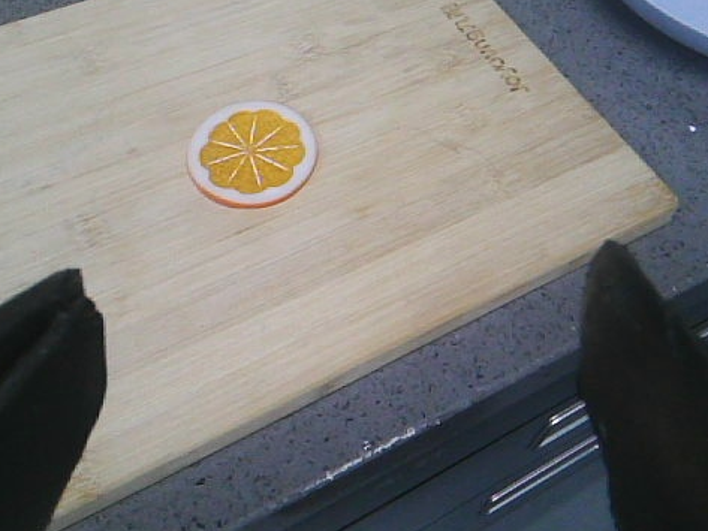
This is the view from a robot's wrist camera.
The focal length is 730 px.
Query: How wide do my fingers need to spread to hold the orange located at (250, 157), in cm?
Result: That'd be about 5.6 cm.
